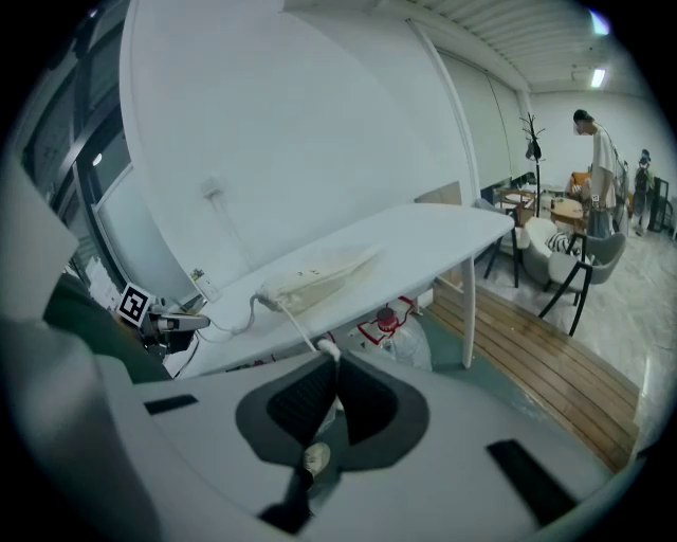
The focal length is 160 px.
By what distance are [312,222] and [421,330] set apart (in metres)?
0.741

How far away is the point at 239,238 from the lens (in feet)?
2.467

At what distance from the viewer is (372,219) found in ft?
2.381

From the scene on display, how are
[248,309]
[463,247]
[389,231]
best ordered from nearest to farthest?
[463,247] → [248,309] → [389,231]

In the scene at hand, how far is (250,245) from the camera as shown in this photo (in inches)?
30.69

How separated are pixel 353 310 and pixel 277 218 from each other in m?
0.716

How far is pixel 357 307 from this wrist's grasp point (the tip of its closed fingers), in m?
0.156

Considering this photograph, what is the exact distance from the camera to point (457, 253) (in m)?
0.272

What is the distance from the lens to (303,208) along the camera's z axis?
0.803 m

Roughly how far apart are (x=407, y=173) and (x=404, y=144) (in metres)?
0.196

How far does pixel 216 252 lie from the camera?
2.395 ft

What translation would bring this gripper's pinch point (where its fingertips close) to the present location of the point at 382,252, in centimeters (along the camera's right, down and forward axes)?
(11.2, -9.8, 29.1)

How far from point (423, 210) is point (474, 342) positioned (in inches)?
35.23

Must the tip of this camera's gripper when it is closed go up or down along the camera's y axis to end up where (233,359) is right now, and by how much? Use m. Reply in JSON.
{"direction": "down", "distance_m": 0.125}

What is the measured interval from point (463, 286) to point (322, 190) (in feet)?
2.598

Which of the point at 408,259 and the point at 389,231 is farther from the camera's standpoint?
the point at 389,231

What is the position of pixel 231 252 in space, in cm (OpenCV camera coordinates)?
(-59.4, -9.5, 75.8)

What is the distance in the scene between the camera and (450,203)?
1.103 meters

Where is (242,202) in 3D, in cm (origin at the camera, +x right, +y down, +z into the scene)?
(-49.9, -34.2, 69.7)

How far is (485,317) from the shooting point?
0.888 meters

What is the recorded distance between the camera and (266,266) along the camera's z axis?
772mm

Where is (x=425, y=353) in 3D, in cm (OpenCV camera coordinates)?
(32.1, 31.5, 52.3)

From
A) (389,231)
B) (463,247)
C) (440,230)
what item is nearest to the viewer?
(463,247)

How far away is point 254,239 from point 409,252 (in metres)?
0.764

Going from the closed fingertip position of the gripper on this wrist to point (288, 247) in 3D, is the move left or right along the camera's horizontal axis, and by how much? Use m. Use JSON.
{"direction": "left", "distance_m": 0.284}

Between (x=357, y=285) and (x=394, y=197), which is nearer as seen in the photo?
(x=357, y=285)

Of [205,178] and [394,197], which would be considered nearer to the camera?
[205,178]
